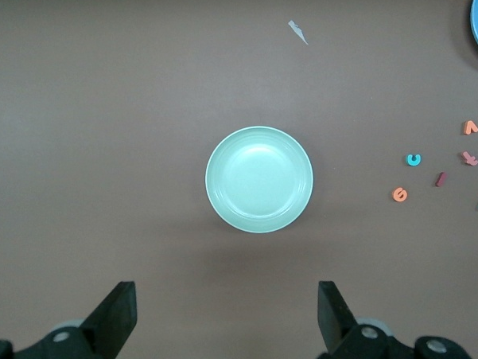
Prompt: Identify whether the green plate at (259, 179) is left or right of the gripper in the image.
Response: right

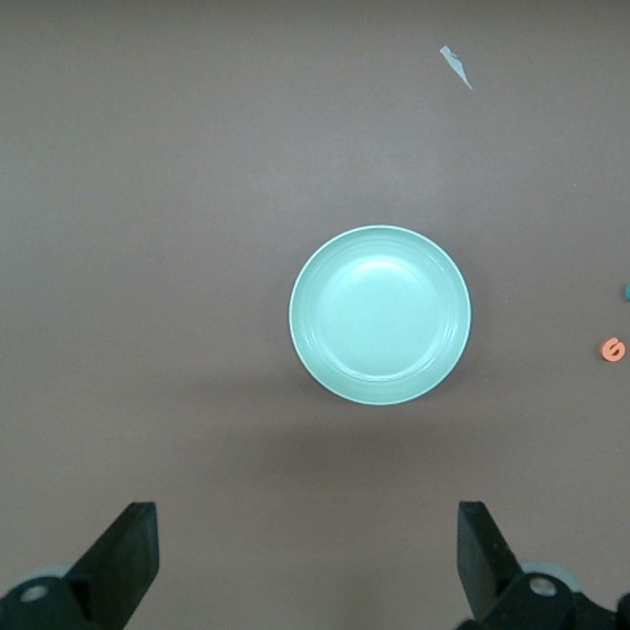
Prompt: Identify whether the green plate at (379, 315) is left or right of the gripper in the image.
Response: right

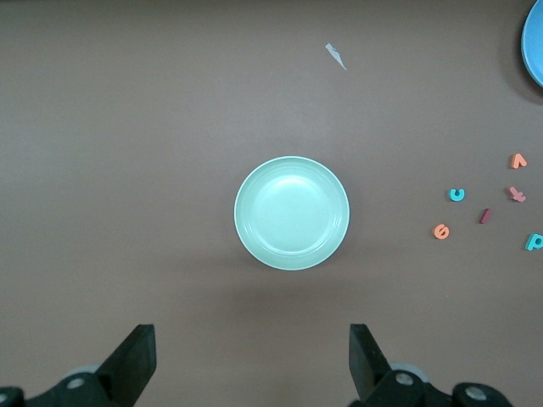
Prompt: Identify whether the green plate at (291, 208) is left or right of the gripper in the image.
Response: right

